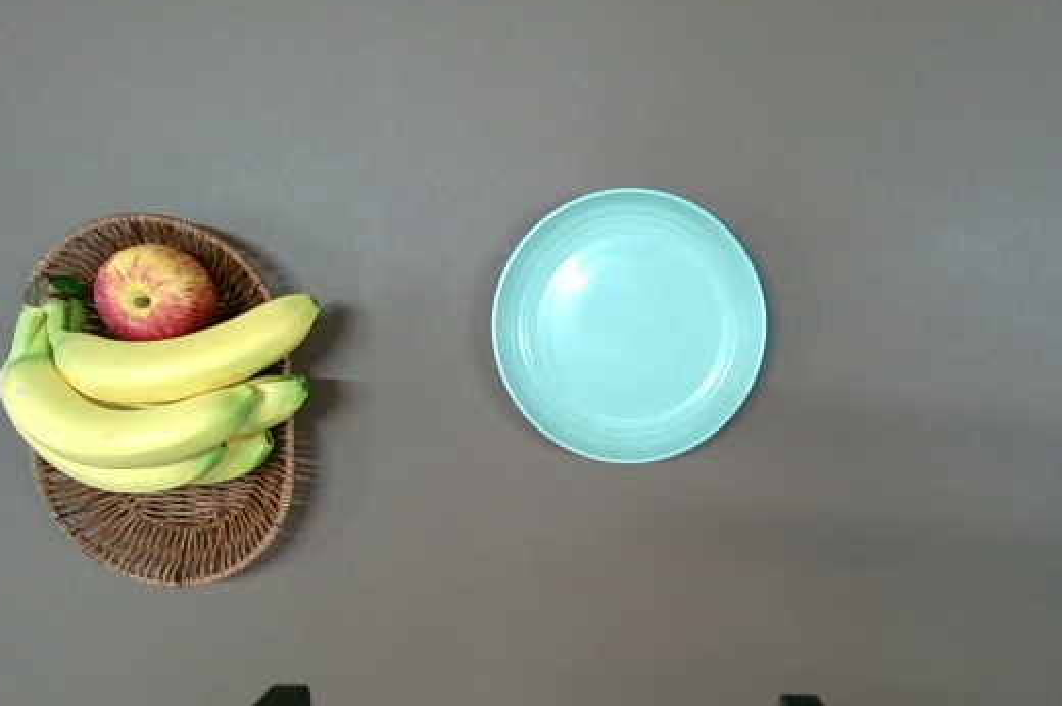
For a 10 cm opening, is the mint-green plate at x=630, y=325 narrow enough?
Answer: no
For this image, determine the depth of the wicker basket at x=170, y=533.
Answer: Roughly 62.9 cm.
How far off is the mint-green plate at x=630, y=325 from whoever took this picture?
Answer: Estimated at 59.2 cm.
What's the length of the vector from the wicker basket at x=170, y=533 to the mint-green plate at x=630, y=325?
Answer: Best guess: 40.1 cm.
